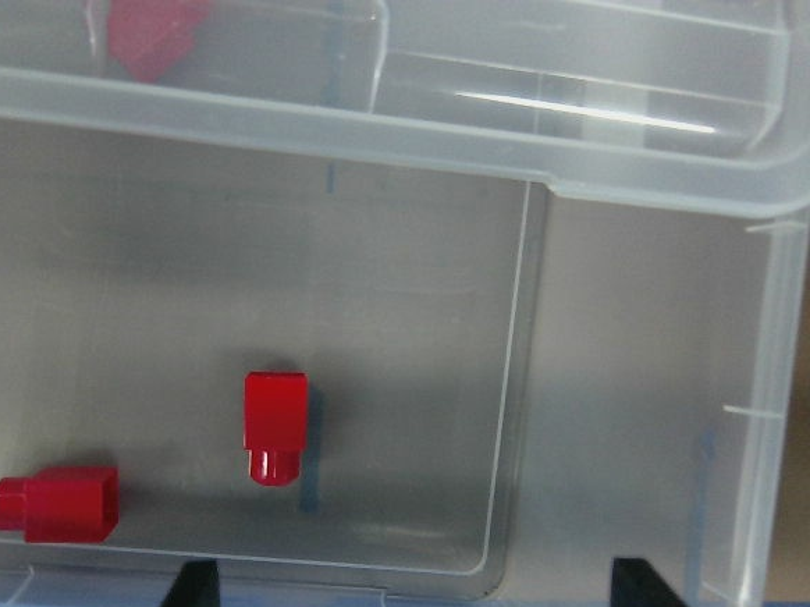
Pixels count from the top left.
the red block at x=66, y=504 lateral position vs fingertips: 169 mm left
the red block at x=66, y=504 range from camera: 334 mm
